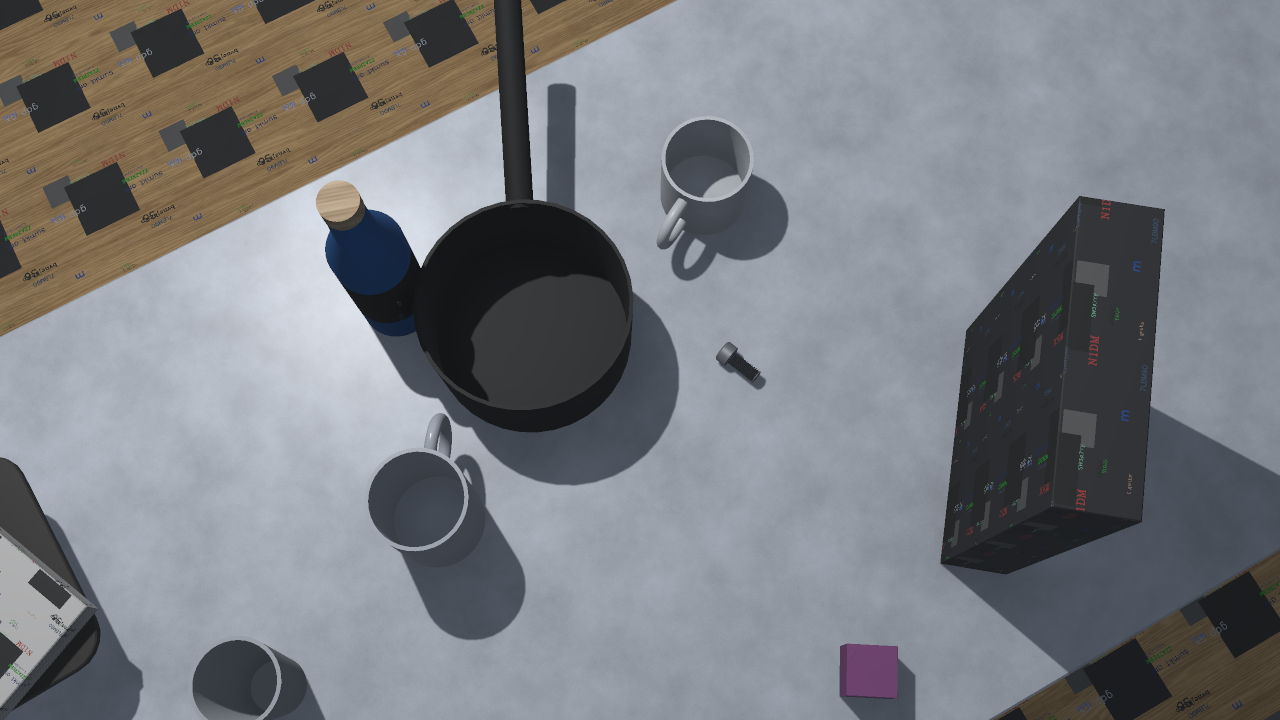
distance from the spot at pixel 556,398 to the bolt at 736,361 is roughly 15.2cm
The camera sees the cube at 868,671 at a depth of 101.5cm.
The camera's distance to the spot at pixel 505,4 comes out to 106.5cm.
